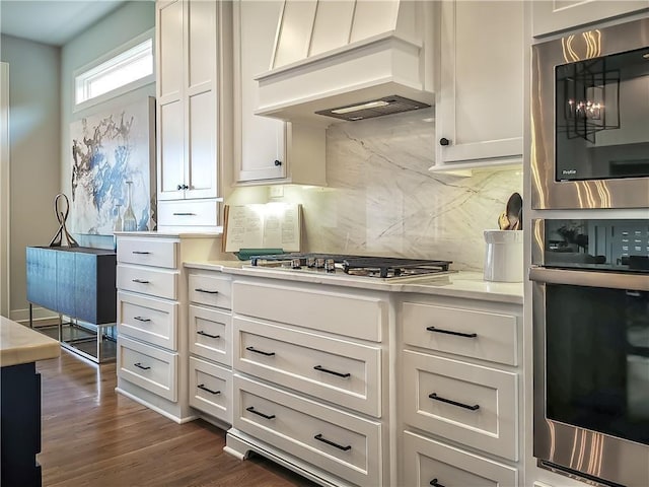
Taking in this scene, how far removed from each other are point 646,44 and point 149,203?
3755mm

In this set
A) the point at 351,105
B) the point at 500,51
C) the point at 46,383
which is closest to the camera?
the point at 500,51

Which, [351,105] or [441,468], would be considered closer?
[441,468]

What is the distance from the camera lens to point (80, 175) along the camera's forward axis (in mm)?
5434

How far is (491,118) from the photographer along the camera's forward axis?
2041mm

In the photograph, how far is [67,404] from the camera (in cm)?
326

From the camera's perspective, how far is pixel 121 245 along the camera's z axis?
3430mm

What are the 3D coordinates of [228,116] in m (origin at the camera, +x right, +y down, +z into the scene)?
(-0.57, -0.75, 3.17)

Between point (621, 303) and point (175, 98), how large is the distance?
9.57 ft

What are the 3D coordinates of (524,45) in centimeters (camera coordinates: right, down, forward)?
(59, -58, 157)

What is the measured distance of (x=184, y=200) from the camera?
3430mm

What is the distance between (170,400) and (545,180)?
2.36 meters

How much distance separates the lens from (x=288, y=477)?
2338 mm

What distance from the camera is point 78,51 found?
552 cm

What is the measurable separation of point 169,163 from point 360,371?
2.19 meters

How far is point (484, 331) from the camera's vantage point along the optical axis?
5.64 feet

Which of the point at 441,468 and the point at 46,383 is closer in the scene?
the point at 441,468

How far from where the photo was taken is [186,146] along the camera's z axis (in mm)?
3389

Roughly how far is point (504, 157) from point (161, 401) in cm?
232

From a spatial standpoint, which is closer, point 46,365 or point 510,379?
point 510,379

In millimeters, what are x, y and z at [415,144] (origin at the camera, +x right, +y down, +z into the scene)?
(442, -481, 2605)

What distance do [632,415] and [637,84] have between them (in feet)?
2.75

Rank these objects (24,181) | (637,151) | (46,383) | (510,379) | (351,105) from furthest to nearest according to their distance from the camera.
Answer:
(24,181) > (46,383) > (351,105) > (510,379) > (637,151)
